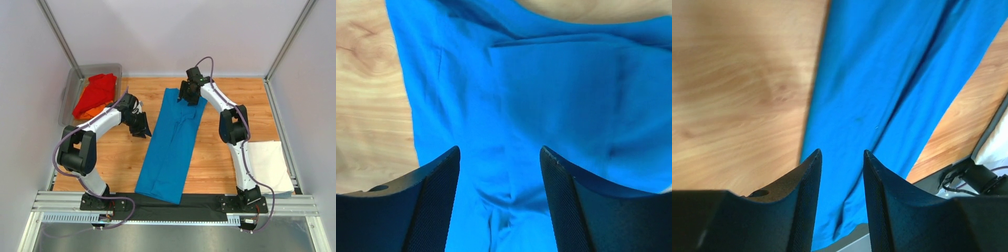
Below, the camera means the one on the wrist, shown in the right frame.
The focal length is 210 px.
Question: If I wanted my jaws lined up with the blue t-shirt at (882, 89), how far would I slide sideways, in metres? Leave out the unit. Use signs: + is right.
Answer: 0.04

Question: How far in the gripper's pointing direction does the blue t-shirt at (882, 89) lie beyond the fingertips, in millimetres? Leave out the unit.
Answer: 93

